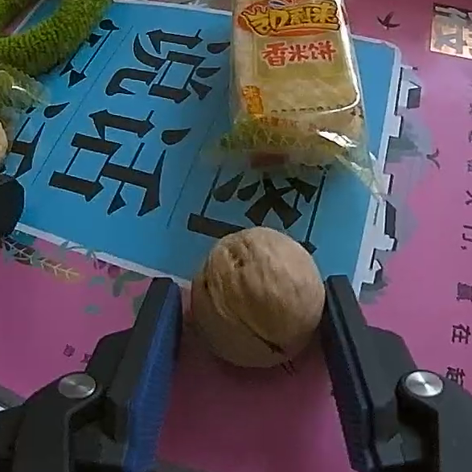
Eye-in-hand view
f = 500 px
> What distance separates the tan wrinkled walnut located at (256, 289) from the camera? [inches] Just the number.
4.1
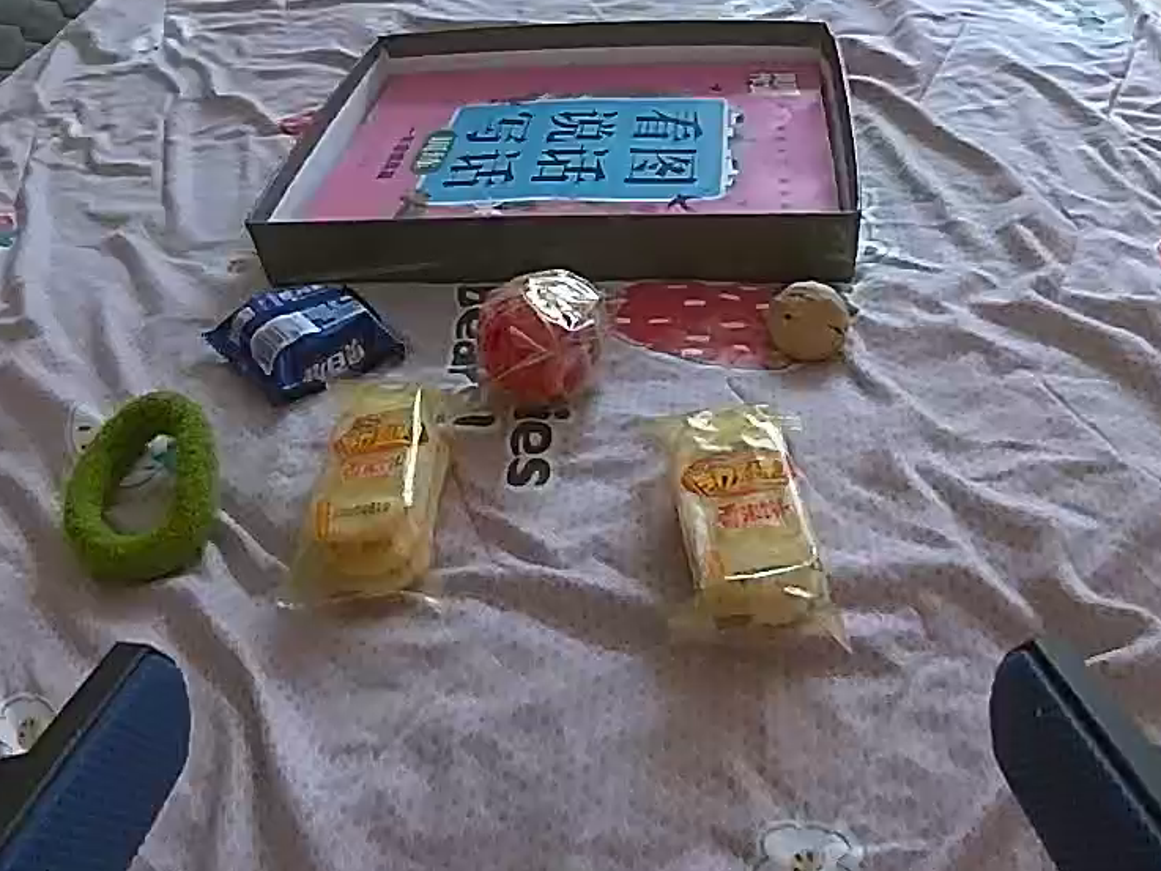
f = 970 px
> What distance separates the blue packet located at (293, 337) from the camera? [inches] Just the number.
15.9
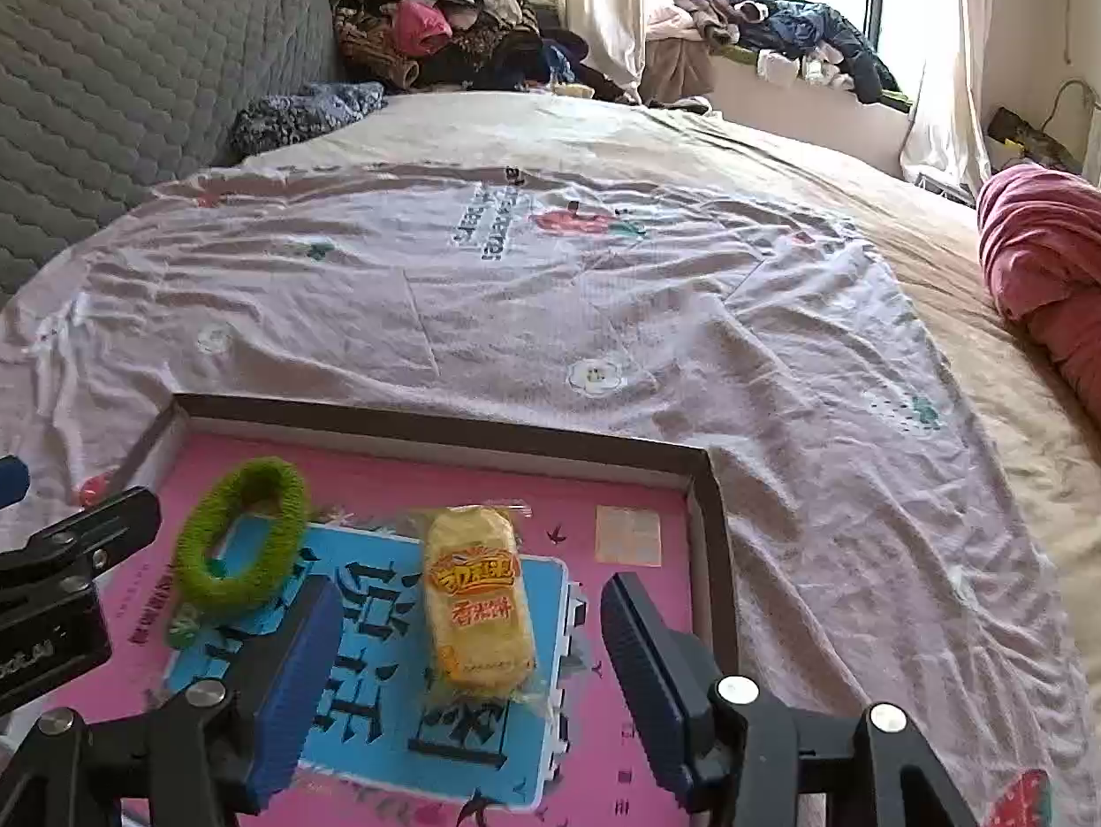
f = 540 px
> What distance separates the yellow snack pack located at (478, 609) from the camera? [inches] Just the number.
8.0
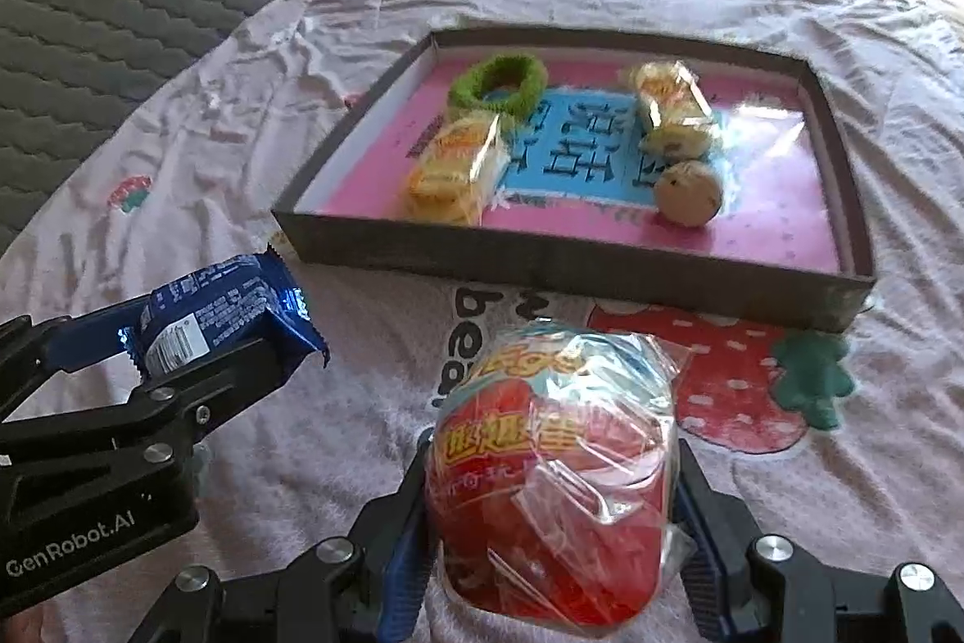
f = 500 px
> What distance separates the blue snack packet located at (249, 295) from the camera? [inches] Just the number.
5.8
